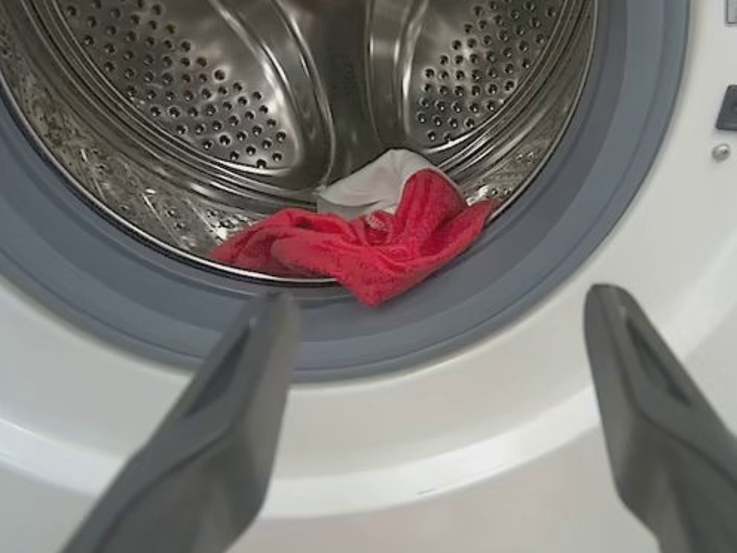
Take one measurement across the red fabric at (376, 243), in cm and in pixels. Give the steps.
True size ≈ 13.7 cm
Edge pixels: (271, 274), (491, 211)
Size in the image = √((491 - 271)² + (274 - 211)²) = 229 px
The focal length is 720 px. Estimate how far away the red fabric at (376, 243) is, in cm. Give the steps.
Distance from the camera = focal length × true size / size in the image = 720 × 13.7 / 229 = 43.1 cm
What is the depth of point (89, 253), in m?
0.36
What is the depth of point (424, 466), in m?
0.42
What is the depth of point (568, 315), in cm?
39.0
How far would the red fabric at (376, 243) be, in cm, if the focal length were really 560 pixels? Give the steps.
Distance from the camera = focal length × true size / size in the image = 560 × 13.7 / 229 = 33.5 cm
